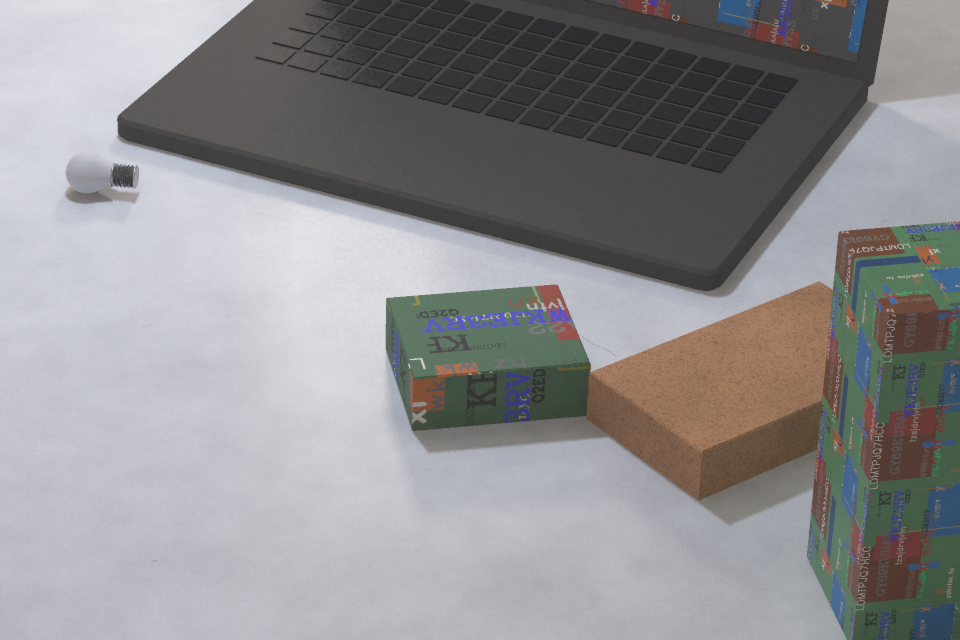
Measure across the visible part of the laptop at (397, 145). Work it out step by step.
True size: about 35.0 cm
Edges: (145, 145), (831, 145)
Size in pixels = 831 - 145 = 686 px
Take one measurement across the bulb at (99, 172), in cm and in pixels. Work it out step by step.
True size: about 3.5 cm
Edges: (66, 172), (138, 172)
Size in pixels = 138 - 66 = 72 px
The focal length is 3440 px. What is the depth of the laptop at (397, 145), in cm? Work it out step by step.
Depth = focal length * true size / size in pixels = 3440 * 35.0 / 686 = 175.5 cm
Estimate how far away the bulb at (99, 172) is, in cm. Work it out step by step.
Depth = focal length * true size / size in pixels = 3440 * 3.5 / 72 = 167.2 cm
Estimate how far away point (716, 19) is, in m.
1.835
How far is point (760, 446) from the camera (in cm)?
151.0
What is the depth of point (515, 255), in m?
1.672
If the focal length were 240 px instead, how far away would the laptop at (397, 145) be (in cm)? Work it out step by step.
Depth = focal length * true size / size in pixels = 240 * 35.0 / 686 = 12.2 cm
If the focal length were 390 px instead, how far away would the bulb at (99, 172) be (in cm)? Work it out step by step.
Depth = focal length * true size / size in pixels = 390 * 3.5 / 72 = 19.0 cm
